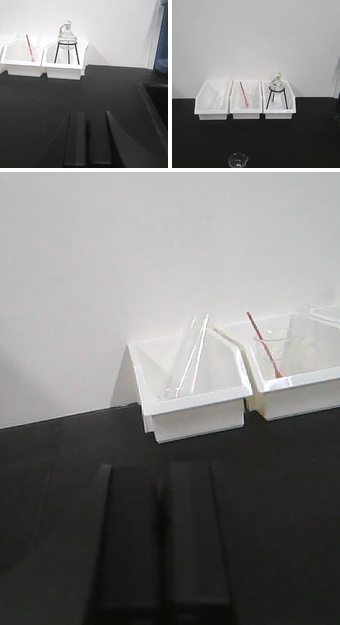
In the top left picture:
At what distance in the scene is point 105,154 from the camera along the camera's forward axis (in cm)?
8.0

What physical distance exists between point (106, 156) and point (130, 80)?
2.182ft

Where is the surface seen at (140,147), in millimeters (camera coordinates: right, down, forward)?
(26, 29, 82)

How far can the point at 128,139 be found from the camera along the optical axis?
86 millimetres

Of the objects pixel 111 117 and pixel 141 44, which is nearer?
pixel 111 117

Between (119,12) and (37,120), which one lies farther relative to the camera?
(119,12)

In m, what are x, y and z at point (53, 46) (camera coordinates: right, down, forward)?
(-0.132, -0.163, 0.743)

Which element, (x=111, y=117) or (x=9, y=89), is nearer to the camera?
(x=111, y=117)

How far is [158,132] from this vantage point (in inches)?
16.83

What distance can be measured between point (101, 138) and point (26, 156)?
0.999 feet

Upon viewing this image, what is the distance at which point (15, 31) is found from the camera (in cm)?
83.2

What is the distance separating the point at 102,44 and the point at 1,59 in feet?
1.479

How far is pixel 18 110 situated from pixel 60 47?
1.207ft

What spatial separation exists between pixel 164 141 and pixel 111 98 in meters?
0.210

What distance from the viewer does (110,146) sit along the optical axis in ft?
0.282

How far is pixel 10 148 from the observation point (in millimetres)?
365

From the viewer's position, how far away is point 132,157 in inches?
2.81

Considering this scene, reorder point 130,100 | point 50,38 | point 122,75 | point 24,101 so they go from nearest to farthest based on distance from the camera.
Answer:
point 24,101
point 130,100
point 122,75
point 50,38

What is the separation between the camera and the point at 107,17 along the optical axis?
785 millimetres

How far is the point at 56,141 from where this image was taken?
3.41 inches

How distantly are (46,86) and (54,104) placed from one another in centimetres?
12.3

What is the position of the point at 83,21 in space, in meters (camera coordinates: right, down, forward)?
(-0.002, -0.291, 0.796)

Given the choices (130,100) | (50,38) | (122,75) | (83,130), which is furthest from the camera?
(50,38)
